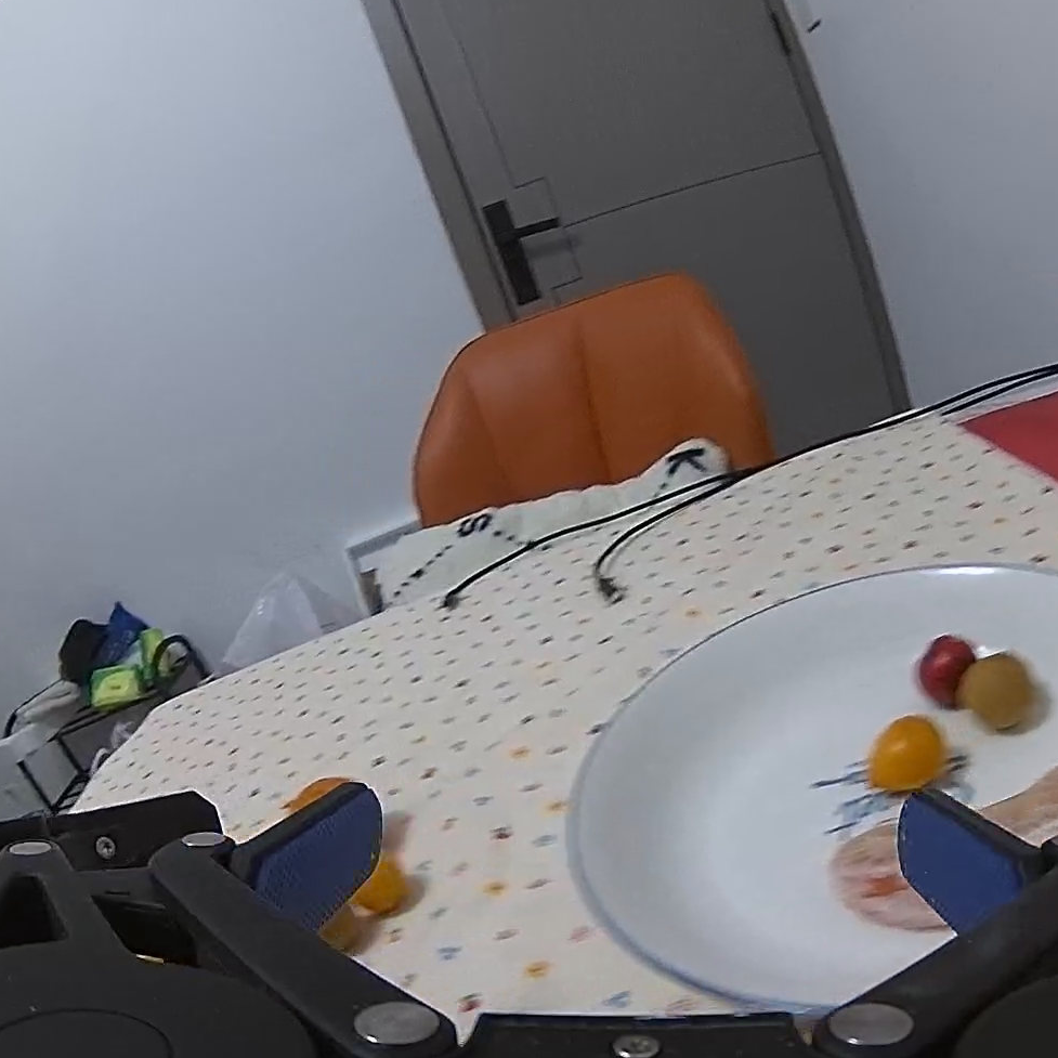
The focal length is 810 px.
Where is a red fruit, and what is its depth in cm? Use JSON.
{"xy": [947, 661], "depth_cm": 27.9}
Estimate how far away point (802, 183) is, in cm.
164.0
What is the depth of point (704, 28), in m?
1.481
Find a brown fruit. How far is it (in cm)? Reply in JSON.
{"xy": [994, 691], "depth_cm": 25.6}
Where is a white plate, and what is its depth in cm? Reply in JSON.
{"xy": [706, 818], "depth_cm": 28.0}
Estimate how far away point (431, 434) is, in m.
1.039
